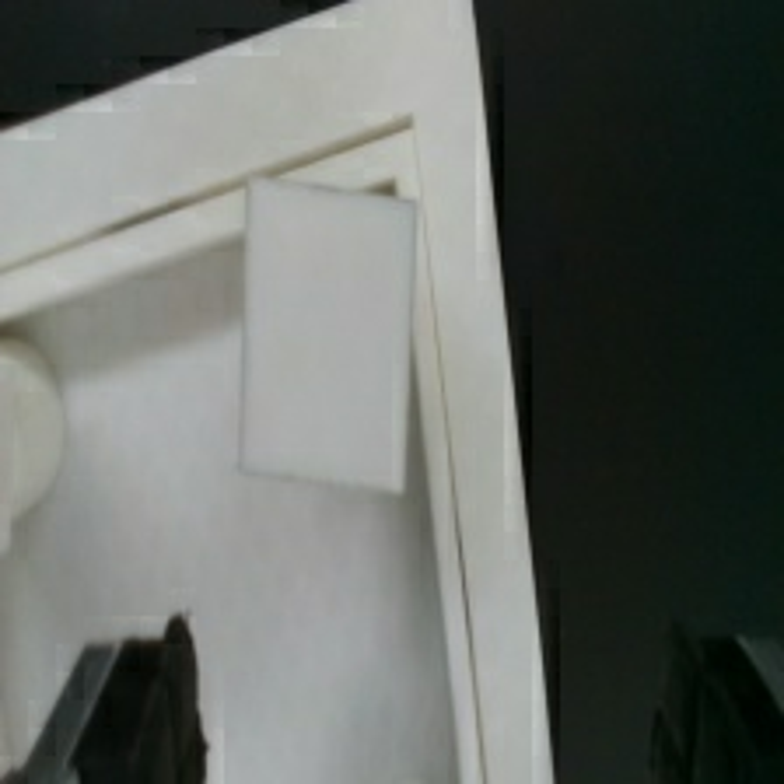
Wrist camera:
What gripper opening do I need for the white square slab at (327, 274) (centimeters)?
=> 3
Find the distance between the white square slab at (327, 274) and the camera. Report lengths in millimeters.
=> 101
